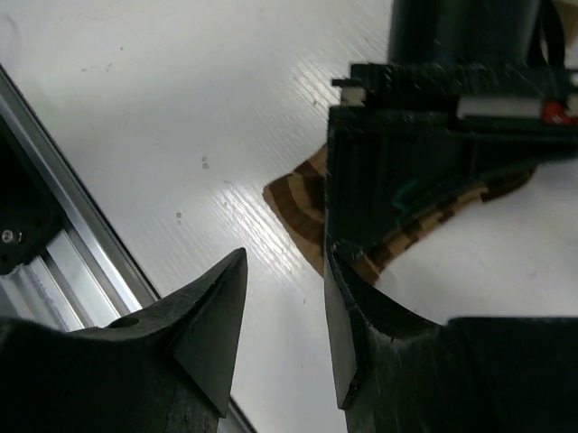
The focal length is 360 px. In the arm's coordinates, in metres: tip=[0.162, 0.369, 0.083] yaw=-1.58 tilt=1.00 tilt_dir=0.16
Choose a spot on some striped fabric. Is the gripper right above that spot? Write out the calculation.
Striped fabric: pixel (295, 196)
Where the gripper would land: (319, 257)
Offset right in the picture ≈ -0.010 m
Offset up in the picture ≈ 0.036 m
Picture right, in the arm's axes = (cos(yaw), sin(yaw)) = (cos(-1.58), sin(-1.58)) = (-0.009, -1.000)
Picture up, in the arm's axes = (-sin(yaw), cos(yaw)) = (1.000, -0.009)
Move = offset right * picture right + offset up * picture up = -0.010 * (-0.009, -1.000) + 0.036 * (1.000, -0.009) = (0.036, 0.010) m
Goal = tip + move = (0.162, 0.369) + (0.036, 0.010) = (0.198, 0.379) m
Distance to move = sqrt(0.036^2 + 0.010^2) = 0.037 m
Lined up (within 0.02 m)? 0.037 >= 0.02, so no
